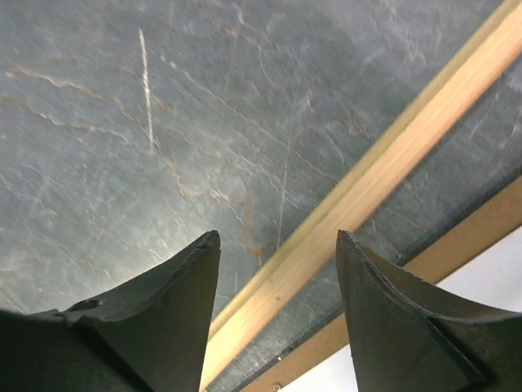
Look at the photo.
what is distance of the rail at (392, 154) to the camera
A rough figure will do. Maybe 170 millimetres.
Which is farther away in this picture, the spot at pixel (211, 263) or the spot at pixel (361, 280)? I think the spot at pixel (211, 263).
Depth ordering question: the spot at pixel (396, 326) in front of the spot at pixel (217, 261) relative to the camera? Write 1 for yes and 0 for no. 1
